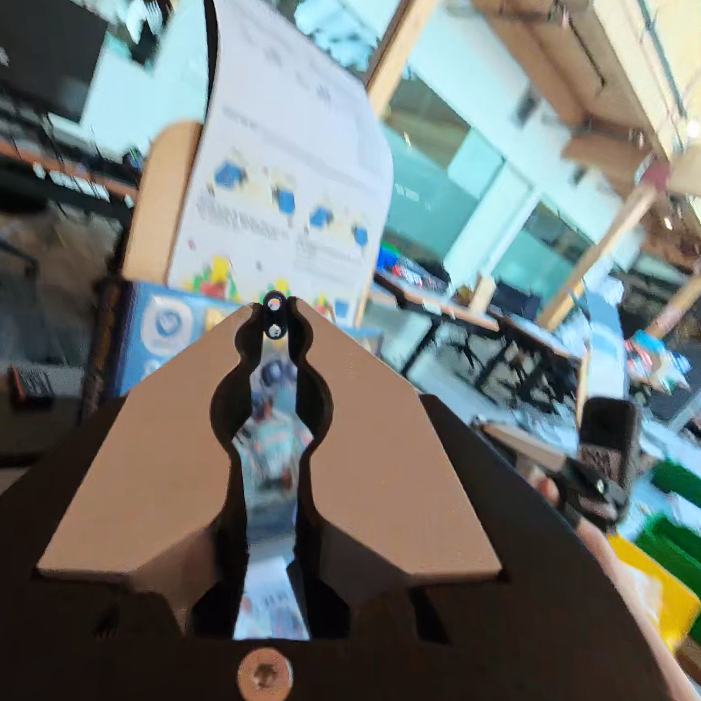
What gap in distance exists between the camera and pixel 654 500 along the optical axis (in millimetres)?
1522

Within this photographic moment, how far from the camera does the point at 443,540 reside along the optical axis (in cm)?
7.1

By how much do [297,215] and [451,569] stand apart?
1.613 ft

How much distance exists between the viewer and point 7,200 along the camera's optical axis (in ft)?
5.291

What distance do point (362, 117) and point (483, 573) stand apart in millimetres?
629

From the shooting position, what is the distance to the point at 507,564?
0.227 feet

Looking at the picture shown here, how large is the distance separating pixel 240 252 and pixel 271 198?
0.067m

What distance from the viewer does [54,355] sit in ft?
5.649

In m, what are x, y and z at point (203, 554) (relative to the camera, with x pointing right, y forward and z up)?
(-0.022, 0.067, -0.030)

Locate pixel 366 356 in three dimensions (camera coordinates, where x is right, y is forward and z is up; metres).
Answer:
(0.002, 0.109, -0.001)

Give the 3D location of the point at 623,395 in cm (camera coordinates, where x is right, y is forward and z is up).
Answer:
(81.2, 161.0, -13.6)

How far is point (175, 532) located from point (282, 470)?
41.5 centimetres

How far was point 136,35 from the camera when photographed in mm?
3662

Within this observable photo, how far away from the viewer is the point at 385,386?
0.100m

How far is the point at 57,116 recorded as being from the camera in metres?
1.301

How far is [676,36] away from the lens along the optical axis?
196.57 inches
